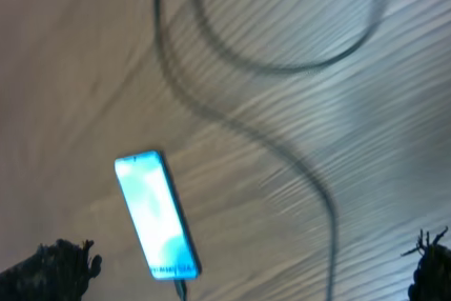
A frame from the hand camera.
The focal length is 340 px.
> Robot self-check: advance 200 millimetres in gripper direction; still short of the phone seen at (x=143, y=173)?
A: Yes
B: No
A
> How far left/right must the TCP travel to sit in line with the phone seen at (x=143, y=173)?
A: 134 millimetres left
B: 134 millimetres right
A
